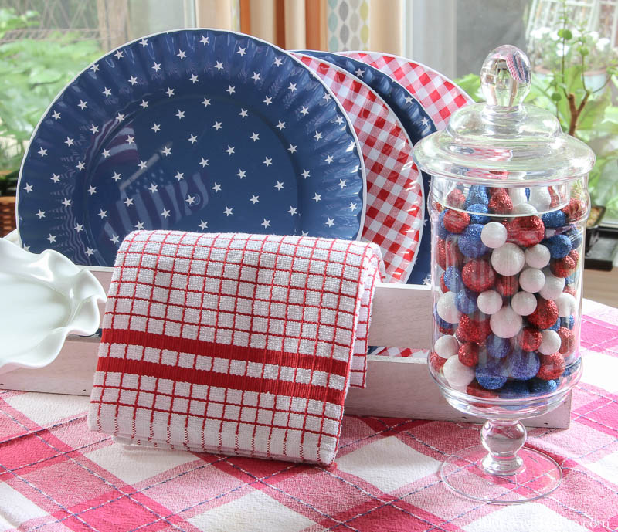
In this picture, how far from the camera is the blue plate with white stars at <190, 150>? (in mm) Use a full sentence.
The blue plate with white stars at <190, 150> appears at a camera distance of 1146 mm.
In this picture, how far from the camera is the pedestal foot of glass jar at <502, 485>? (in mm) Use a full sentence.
The pedestal foot of glass jar at <502, 485> appears at a camera distance of 914 mm.
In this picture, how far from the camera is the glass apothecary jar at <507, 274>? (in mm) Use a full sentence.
The glass apothecary jar at <507, 274> appears at a camera distance of 841 mm.
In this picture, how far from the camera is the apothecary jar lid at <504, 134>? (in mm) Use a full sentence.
The apothecary jar lid at <504, 134> appears at a camera distance of 848 mm.
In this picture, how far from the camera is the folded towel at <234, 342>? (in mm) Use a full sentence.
The folded towel at <234, 342> appears at a camera distance of 958 mm.
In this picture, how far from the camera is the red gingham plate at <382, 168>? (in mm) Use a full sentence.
The red gingham plate at <382, 168> appears at a camera distance of 1168 mm.
